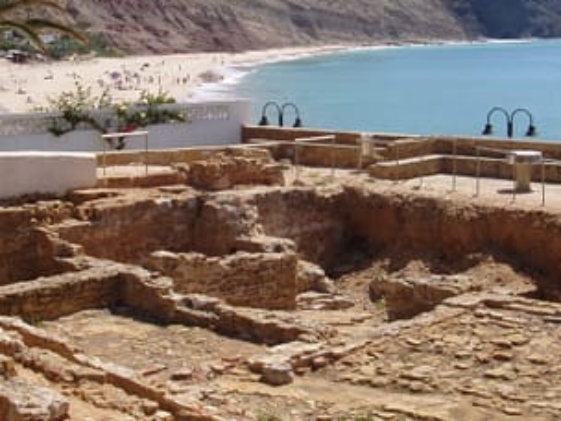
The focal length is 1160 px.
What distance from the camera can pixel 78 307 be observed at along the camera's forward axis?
15239 millimetres

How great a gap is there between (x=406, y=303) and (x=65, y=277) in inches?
194

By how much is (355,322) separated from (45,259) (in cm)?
468

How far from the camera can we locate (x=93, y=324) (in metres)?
14.7

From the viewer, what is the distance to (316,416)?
11432 mm

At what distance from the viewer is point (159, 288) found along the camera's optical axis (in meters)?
15.2

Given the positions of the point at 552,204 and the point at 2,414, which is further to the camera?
the point at 552,204

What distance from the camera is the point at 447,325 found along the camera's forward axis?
48.1 ft

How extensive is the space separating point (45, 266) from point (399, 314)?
5.26 metres

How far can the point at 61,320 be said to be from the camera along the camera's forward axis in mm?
14864

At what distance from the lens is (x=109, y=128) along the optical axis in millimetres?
25548

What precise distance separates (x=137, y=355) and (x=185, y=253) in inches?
189

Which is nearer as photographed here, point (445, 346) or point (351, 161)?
point (445, 346)

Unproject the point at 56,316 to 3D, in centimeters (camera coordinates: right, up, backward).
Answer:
(-289, -137, -1496)

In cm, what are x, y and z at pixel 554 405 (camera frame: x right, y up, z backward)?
(274, -194, -1188)

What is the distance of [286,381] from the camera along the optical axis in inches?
494

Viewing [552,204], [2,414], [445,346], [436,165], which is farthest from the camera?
[436,165]

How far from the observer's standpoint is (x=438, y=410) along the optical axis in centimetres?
1170

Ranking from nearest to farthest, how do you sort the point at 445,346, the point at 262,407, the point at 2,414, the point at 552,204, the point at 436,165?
1. the point at 2,414
2. the point at 262,407
3. the point at 445,346
4. the point at 552,204
5. the point at 436,165

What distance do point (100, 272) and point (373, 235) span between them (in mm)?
7196

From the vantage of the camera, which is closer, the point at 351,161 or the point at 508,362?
the point at 508,362

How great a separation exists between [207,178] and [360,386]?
29.6 ft

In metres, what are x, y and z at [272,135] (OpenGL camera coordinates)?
(-0.20, 1.77, -27.45)
